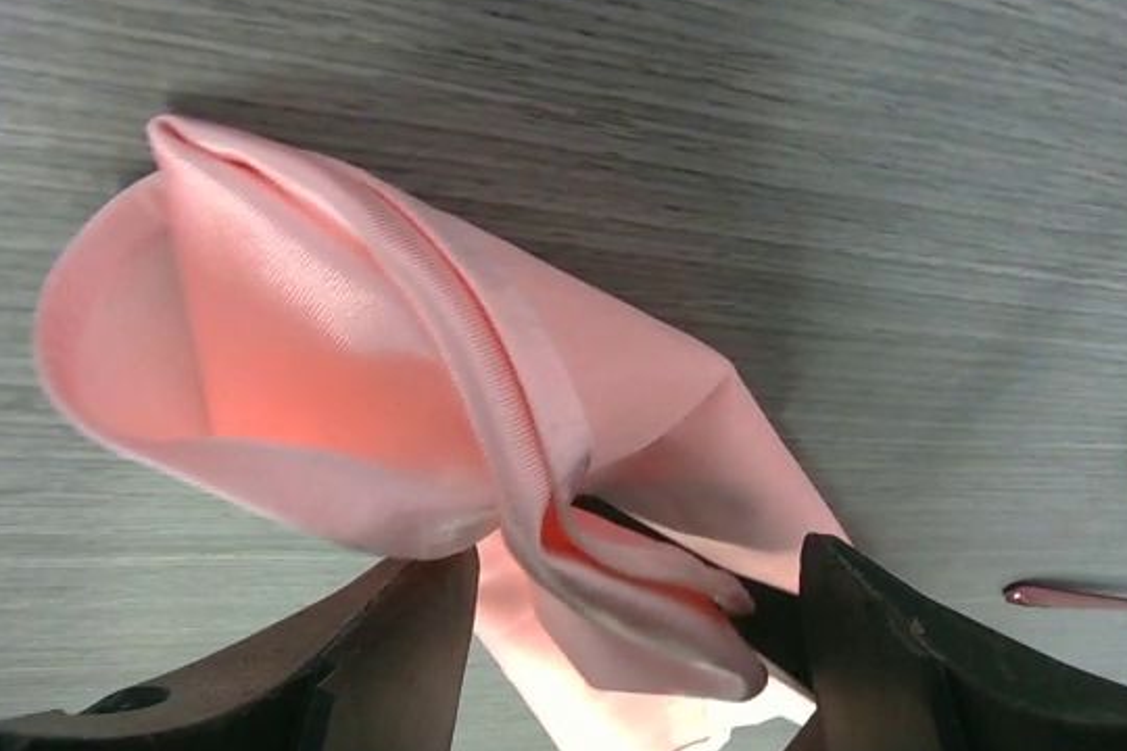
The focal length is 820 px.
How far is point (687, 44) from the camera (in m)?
0.12
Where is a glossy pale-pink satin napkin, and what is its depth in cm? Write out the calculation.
Pixel: (268, 326)
Endpoints: (119, 195), (729, 622)
Size in pixels = √((729 − 119)² + (622 − 195)²) = 745 px
Actual size ≈ 12.1 cm
Distance from the camera = focal length × actual size / size in pixels = 820 × 12.1 / 745 = 13.3 cm
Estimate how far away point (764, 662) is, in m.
0.16
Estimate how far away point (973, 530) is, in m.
0.25
